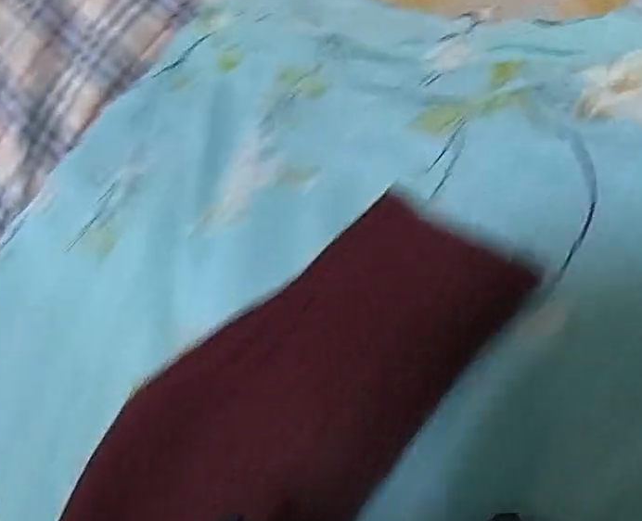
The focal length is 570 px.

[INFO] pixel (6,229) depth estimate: 40.3 centimeters
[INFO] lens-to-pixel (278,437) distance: 15.5 centimeters
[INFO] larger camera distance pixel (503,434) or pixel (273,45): pixel (273,45)
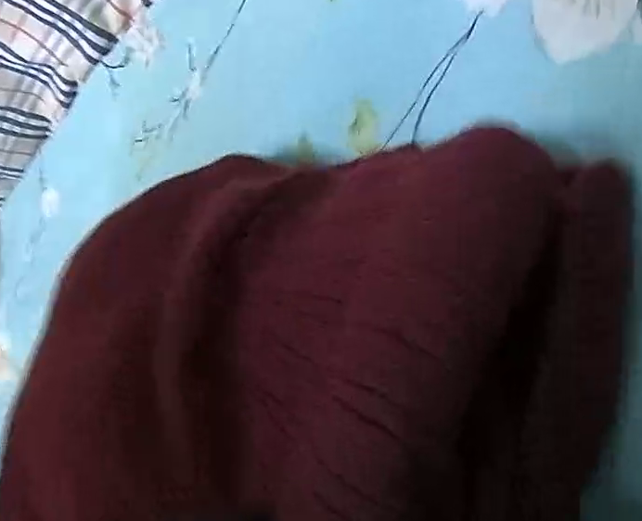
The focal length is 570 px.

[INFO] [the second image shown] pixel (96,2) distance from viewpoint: 36.8 centimeters
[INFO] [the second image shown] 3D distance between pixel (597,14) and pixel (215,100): 20.1 centimeters
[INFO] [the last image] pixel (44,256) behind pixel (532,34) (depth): 29.9 centimeters
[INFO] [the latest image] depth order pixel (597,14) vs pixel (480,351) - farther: pixel (597,14)
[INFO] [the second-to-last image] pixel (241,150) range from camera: 30.8 centimeters
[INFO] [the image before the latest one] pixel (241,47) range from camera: 39.1 centimeters
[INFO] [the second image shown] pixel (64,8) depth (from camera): 37.0 centimeters
